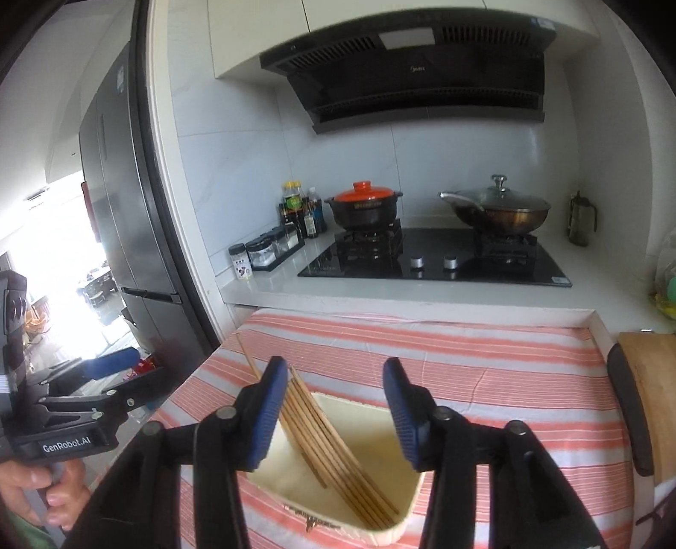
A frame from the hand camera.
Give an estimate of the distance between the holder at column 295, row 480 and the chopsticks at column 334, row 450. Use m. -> 0.087
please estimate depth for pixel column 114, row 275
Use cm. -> 112.7
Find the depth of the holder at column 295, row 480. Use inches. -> 10.0
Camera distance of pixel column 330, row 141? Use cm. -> 102.0
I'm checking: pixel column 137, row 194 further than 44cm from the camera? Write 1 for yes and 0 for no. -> 1
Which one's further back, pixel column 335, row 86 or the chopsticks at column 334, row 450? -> pixel column 335, row 86
